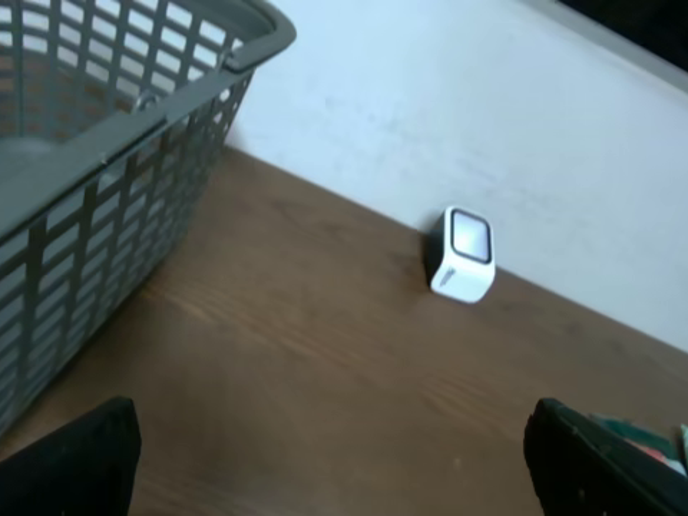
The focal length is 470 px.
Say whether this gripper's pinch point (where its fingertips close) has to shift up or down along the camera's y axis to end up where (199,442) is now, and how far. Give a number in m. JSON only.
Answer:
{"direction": "down", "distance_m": 0.125}

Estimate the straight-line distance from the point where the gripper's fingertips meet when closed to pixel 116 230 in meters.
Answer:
0.240

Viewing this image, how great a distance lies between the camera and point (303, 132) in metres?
0.728

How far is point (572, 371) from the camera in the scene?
27.44 inches

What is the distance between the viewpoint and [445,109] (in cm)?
68.1

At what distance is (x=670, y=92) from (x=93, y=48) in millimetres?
715

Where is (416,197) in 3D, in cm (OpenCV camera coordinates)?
(11.8, -10.0, 77.4)

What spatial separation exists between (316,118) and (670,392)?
72.3 cm

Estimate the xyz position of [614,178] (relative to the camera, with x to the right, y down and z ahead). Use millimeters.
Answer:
(410, -121, 717)

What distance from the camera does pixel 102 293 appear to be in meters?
0.329

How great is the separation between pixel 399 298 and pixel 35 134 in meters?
0.488

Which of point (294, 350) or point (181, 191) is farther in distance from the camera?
point (294, 350)

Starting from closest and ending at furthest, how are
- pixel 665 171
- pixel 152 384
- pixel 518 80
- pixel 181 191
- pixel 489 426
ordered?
pixel 181 191, pixel 152 384, pixel 489 426, pixel 518 80, pixel 665 171

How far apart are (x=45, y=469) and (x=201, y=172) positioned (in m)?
0.363

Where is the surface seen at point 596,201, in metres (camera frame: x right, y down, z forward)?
(0.397, -0.089, 0.743)

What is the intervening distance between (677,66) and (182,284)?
68.5 centimetres

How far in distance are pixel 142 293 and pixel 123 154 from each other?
0.313 m

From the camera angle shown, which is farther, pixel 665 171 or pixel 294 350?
pixel 665 171

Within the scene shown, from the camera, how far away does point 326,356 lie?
1.719ft

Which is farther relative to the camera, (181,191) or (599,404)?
(599,404)

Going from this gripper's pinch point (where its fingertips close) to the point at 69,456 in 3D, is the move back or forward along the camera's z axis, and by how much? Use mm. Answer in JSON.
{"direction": "back", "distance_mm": 24}

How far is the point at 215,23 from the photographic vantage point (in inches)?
16.38

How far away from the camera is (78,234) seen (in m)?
0.237

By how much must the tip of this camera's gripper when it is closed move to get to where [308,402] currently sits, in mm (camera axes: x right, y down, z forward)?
(-32, 112, 377)

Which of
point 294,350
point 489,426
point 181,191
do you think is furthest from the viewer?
point 489,426

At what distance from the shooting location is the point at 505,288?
79.0 centimetres

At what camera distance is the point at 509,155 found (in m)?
0.713
